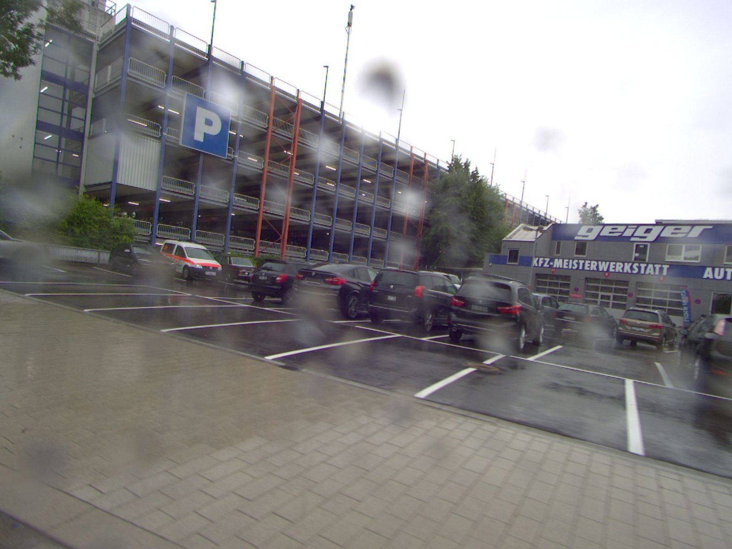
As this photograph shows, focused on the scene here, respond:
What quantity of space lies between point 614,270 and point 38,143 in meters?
43.3

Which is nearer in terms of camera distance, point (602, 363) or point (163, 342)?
point (163, 342)

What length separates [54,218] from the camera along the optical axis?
22120mm

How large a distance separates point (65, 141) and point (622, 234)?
150ft

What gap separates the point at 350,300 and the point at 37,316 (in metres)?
7.38

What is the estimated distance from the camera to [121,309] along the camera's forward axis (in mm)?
9955

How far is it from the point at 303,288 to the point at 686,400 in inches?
366

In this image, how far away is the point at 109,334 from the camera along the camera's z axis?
23.9ft

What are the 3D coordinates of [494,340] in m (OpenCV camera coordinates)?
(3.61, 1.78, 12.63)

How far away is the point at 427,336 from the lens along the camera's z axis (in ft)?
40.1

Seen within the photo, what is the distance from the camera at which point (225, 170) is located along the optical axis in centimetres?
3366

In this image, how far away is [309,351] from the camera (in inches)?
295

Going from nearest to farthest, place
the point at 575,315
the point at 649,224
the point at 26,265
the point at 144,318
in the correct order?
the point at 144,318
the point at 26,265
the point at 575,315
the point at 649,224

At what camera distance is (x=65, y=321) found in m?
7.85

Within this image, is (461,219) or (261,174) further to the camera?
(461,219)

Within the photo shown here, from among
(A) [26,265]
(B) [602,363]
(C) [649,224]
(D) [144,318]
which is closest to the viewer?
(D) [144,318]

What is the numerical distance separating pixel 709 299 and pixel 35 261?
4151cm

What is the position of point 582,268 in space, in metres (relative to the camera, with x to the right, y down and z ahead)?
(19.32, -0.50, 40.14)

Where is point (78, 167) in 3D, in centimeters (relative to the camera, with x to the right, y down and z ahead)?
(-1894, -676, 2999)

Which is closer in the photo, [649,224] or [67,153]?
[67,153]

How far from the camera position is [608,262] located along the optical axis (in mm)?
38716

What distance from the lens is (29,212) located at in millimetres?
21191

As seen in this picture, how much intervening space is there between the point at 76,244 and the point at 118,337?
63.2 ft
